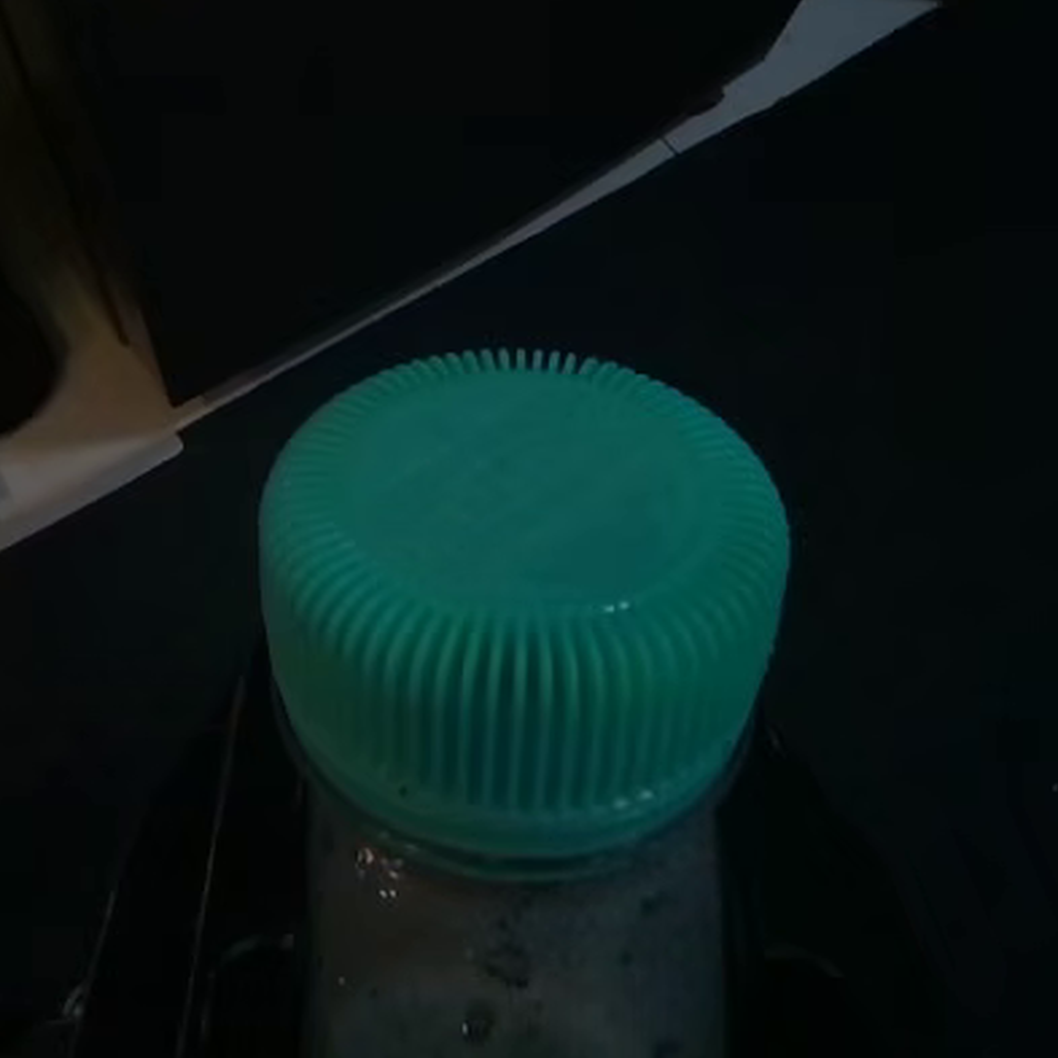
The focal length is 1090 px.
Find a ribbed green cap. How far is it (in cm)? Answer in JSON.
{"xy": [518, 609], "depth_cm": 6.1}
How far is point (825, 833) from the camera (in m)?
0.07
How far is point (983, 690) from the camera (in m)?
0.56
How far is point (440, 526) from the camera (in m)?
0.07
